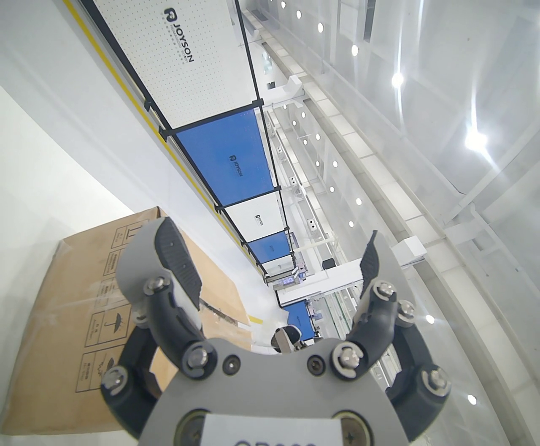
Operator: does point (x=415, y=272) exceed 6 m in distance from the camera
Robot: yes
